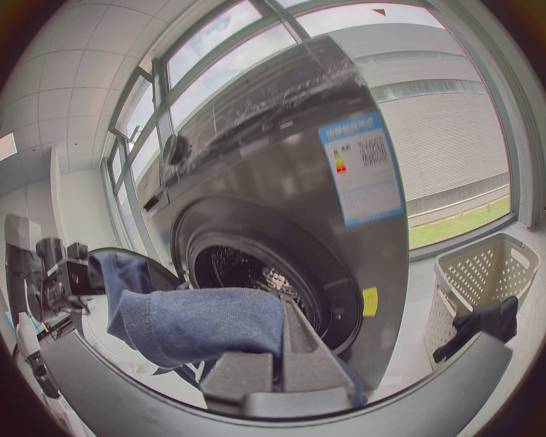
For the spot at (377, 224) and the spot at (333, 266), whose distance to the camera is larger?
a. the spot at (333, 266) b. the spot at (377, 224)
a
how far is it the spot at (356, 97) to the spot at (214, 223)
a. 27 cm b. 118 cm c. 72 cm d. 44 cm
a
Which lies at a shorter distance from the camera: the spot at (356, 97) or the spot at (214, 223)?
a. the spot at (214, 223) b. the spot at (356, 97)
b
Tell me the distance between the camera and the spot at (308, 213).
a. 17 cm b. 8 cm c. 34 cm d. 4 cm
a
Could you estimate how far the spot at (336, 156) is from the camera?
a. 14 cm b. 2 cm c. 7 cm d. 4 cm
a
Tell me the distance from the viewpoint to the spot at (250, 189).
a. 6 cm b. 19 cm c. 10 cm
b
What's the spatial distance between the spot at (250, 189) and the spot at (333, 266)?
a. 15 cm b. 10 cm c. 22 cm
a
